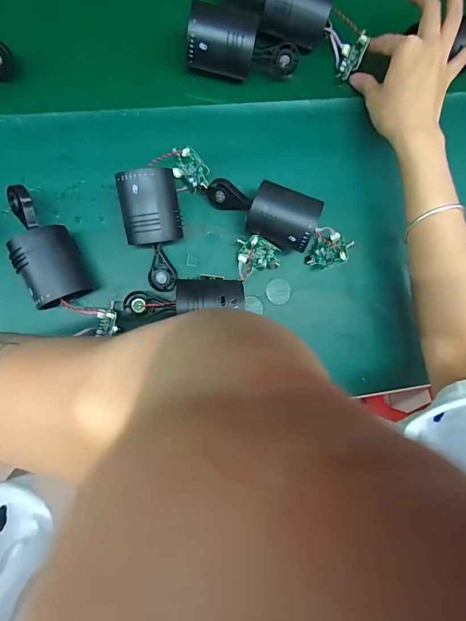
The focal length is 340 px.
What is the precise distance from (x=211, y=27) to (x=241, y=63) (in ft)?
0.13

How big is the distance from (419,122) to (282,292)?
214 millimetres

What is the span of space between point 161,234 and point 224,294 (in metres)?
0.08

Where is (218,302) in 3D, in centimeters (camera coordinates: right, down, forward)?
(-1.4, -0.8, 32.5)

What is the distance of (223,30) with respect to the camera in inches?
13.11

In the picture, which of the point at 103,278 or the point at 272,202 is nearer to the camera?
the point at 272,202

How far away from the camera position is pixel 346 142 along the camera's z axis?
1.288ft

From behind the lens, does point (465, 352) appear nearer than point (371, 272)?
Yes

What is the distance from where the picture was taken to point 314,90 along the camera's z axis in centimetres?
41.0

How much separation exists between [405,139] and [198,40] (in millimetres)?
226

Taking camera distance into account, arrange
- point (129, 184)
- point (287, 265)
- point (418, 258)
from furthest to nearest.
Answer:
point (287, 265) > point (418, 258) > point (129, 184)

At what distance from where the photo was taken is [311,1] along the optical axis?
0.35 m

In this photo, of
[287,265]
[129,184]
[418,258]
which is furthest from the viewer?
[287,265]

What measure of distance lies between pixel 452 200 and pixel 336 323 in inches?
6.62

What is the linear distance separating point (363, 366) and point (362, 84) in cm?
31.7

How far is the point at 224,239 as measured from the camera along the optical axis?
1.242 ft

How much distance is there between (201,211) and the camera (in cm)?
37.7

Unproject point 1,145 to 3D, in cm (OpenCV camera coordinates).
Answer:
(-23.3, -16.7, 34.6)

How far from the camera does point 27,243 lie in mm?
304

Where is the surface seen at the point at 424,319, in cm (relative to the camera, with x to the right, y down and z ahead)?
(19.4, 1.0, 34.9)

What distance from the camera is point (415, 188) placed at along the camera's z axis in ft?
1.12

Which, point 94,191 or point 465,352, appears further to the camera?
point 94,191

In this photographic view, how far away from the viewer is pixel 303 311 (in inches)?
15.65
